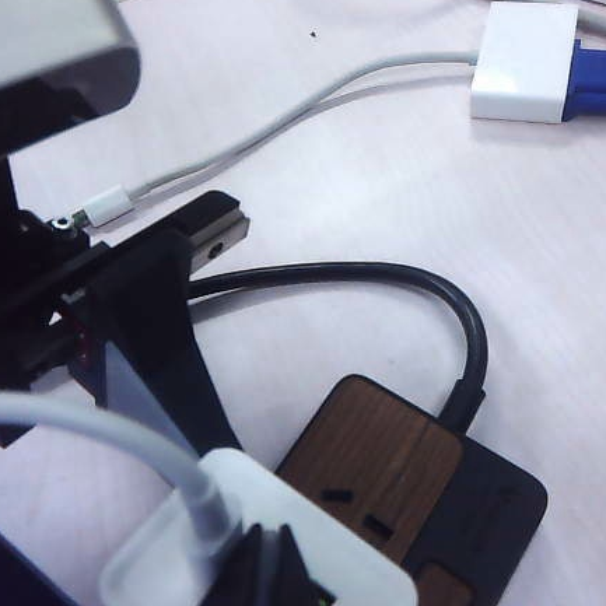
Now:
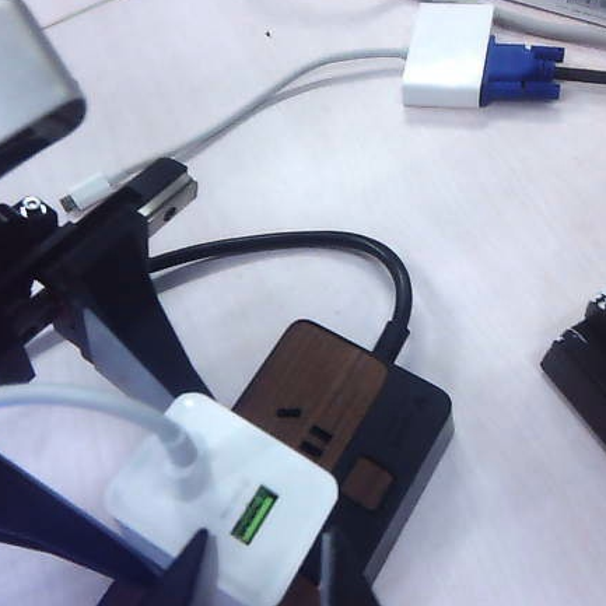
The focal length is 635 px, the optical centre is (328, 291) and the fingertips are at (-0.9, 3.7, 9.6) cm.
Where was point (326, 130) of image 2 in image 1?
[379, 144]
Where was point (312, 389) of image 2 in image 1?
[367, 466]
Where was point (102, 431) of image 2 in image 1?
[108, 497]
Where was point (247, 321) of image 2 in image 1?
[284, 368]
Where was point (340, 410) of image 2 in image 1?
[403, 497]
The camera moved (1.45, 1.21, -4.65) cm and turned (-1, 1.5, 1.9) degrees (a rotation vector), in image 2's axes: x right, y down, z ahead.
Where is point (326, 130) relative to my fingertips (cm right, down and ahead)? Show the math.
Same point in image 1: (379, 144)
Lens distortion: small
Corrected for the turn = (379, 144) rotated by (1, -1.5, -1.9) degrees = (357, 131)
Parallax in x = 357 − 326 = 31 px
Pixels from centre = 357 − 328 = 29 px
Depth = (focal length × move right − pixels from centre × move ahead) / parallax = (635 × 1.45 − 29 × (-4.65)) / 31 = (920.75 − (-134.85)) / 31 = 1055.6 / 31 = 34.1 cm
Right of the camera = (x − centre x) × depth / focal length = (326 − 328) × 34.1 / 635 = -0.1 cm
Down from the camera = (y − centre y) × depth / focal length = (130 − 291) × 34.1 / 635 = -8.6 cm
Offset = (right, down, depth) − fingertips = (-0.1, -8.6, 34.1) − (-0.9, 3.7, 9.6) = (0.8, -12.3, 24.5) cm
Between the fingers? no
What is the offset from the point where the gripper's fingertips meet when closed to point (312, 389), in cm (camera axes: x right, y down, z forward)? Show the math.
Same point in image 1: (367, 466)
Lens distortion: small
Corrected for the turn = (367, 466) rotated by (1, -1.5, -1.9) degrees = (356, 453)
Parallax in y = 453 − 389 = 64 px
Pixels from centre = 453 − 291 = 162 px
Depth = (focal length × move down − pixels from centre × move ahead) / parallax = (635 × 1.21 − 162 × (-4.65)) / 64 = (768.35 − (-753.3)) / 64 = 1521.65 / 64 = 23.8 cm
Right of the camera = (x − centre x) × depth / focal length = (312 − 328) × 23.8 / 635 = -0.6 cm
Down from the camera = (y − centre y) × depth / focal length = (389 − 291) × 23.8 / 635 = 3.7 cm
Offset = (right, down, depth) − fingertips = (-0.6, 3.7, 23.8) − (-0.9, 3.7, 9.6) = (0.3, 0.0, 14.2) cm
Between the fingers? no
